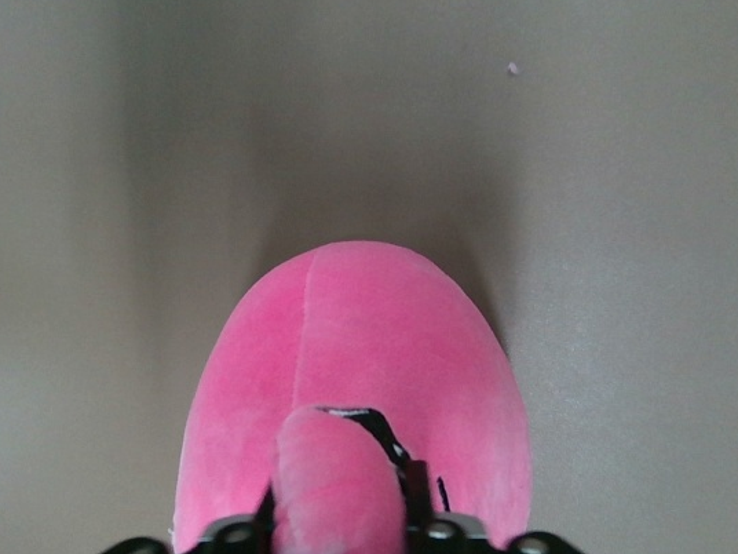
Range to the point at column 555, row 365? Roughly 28.0cm.
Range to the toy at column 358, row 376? Roughly 16.9cm.
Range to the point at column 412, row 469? Roughly 15.0cm.
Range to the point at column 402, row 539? Roughly 12.2cm.
